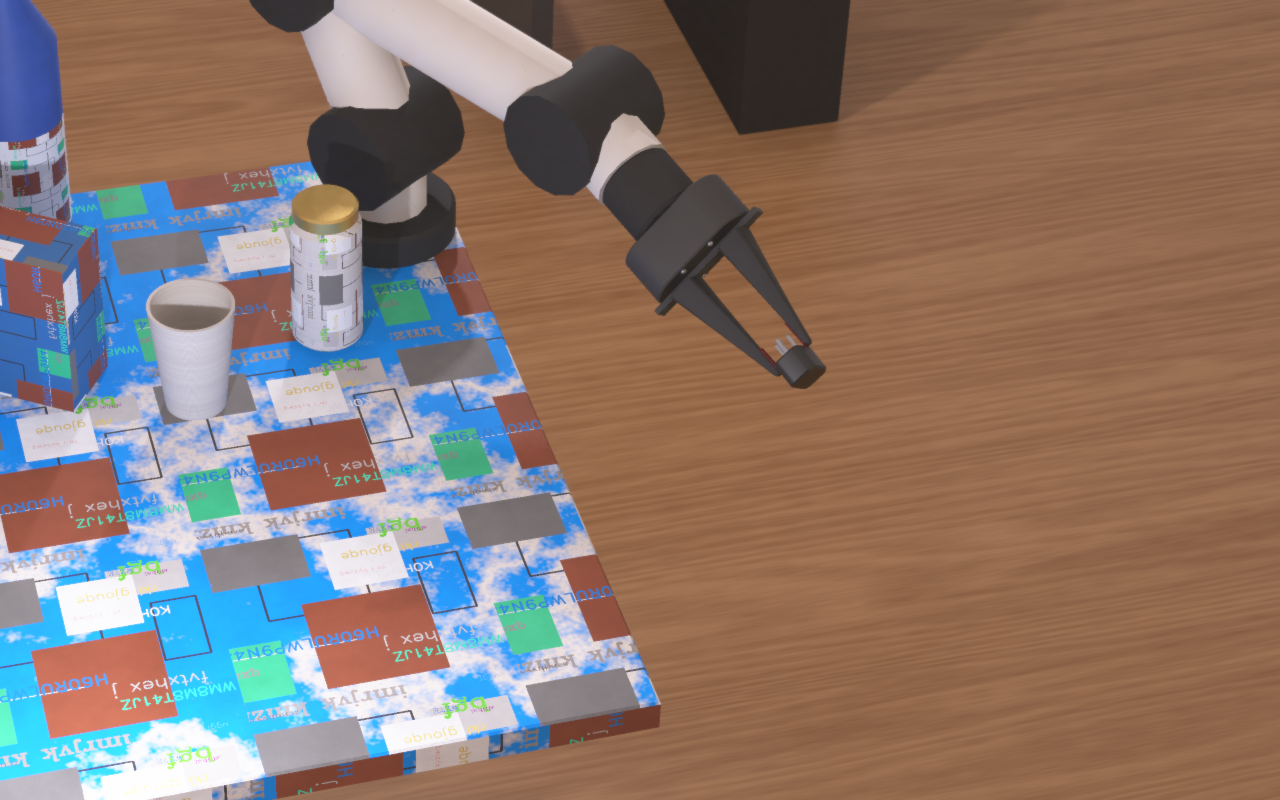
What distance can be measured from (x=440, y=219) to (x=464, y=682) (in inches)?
22.56

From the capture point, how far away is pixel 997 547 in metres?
4.087

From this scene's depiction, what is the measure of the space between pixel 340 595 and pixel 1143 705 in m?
1.565

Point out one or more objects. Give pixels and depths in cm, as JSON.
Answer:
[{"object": "jar", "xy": [326, 268], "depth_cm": 276.3}]

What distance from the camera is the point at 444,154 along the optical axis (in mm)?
2911

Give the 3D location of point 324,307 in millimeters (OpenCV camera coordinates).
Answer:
(-278, -82, 2790)

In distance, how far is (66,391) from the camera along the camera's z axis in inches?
107.70

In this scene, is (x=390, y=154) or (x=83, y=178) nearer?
(x=390, y=154)

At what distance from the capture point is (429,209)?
9.656ft

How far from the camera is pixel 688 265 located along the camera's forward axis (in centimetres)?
273.5

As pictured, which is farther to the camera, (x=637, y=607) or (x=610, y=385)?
(x=610, y=385)

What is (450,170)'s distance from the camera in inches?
184.03

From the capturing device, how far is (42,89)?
2.773 meters

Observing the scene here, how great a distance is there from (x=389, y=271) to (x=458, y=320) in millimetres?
96

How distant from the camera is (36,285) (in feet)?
8.757

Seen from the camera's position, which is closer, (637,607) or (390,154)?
(390,154)

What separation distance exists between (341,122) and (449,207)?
15.1 centimetres

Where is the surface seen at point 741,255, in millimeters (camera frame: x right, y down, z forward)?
(87, -124, 2725)
